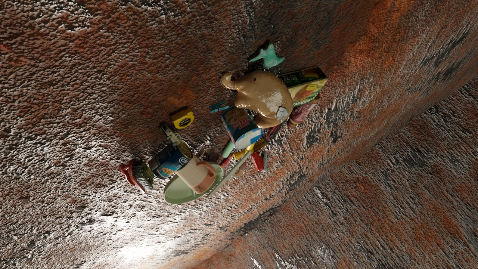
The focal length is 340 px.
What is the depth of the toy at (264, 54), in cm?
88.6
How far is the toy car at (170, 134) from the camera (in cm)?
92.3
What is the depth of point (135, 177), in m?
0.960
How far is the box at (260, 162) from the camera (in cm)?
137.1
